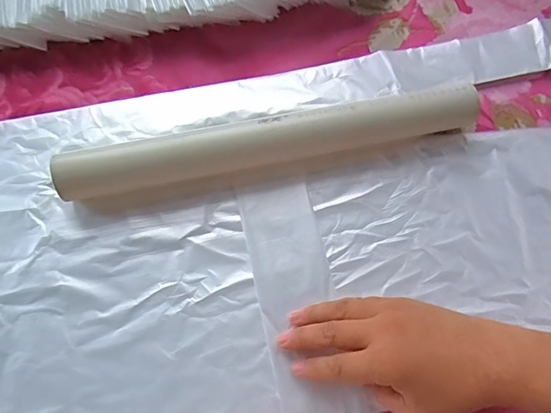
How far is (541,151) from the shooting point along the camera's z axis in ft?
1.217

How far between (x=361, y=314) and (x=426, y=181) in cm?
14.7

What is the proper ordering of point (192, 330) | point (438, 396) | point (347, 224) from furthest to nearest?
point (347, 224) > point (192, 330) > point (438, 396)

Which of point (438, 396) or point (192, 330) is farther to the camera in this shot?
point (192, 330)

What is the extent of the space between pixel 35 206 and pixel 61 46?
17.0cm

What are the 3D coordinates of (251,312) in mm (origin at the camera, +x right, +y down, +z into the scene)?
(-19, 84, 321)

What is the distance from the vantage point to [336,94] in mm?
388

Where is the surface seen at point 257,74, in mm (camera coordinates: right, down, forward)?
(-17, -128, 397)

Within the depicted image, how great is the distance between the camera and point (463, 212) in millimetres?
352

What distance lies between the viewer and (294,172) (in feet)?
1.169

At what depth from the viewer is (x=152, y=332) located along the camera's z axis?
0.314m

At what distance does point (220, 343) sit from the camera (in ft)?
1.024

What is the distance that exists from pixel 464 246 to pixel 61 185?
33.0 centimetres

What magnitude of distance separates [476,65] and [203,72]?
10.62 inches

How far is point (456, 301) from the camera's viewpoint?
1.075 ft

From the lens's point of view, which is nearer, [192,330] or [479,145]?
[192,330]

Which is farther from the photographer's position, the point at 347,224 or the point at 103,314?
the point at 347,224

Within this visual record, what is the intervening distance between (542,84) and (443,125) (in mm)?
130

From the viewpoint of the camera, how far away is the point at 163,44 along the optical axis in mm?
405

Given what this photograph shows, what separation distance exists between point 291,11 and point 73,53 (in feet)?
0.731

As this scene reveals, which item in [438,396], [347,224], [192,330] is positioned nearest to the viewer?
[438,396]

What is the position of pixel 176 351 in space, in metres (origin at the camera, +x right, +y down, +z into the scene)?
(-0.075, 0.110, 0.309)

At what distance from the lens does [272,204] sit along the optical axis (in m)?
0.349
